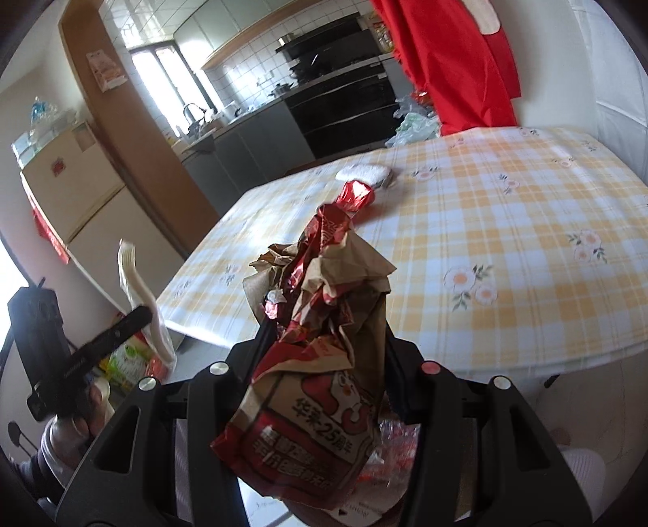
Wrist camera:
How far into the scene is the spot at x=218, y=75, counting from the camera?
=> around 220.5 cm
Which one's further back, the spot at x=248, y=137 or the spot at x=457, y=139?
=> the spot at x=248, y=137
Say the depth of the spot at x=153, y=226.
=> around 112.6 cm
Quick one: depth of the spot at x=207, y=200?
=> around 140.9 cm
I wonder if the spot at x=266, y=381 is further away from the camera than the spot at x=431, y=59.
=> no
Between the spot at x=248, y=137 and the spot at x=457, y=139, what's the distance?
=> around 185.2 cm
